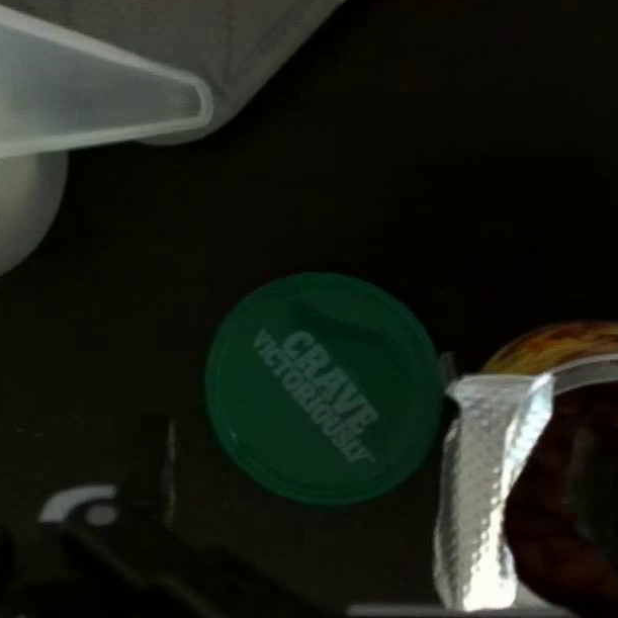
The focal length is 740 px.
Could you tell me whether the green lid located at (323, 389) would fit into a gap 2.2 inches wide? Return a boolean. False
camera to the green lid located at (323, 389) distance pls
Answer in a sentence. The distance from the camera to the green lid located at (323, 389) is 27.2 centimeters.
